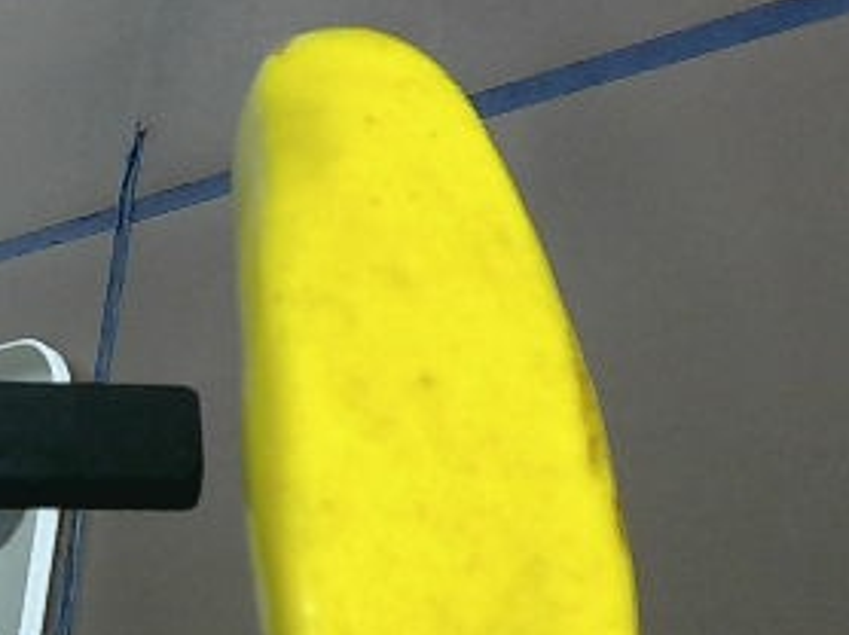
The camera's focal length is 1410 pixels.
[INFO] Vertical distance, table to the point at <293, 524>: 0.239 metres.
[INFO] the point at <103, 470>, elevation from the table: 0.205 metres.
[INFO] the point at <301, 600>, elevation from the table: 0.240 metres.
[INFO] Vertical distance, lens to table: 0.323 metres.
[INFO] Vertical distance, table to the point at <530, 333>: 0.218 metres.
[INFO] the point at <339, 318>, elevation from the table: 0.233 metres.
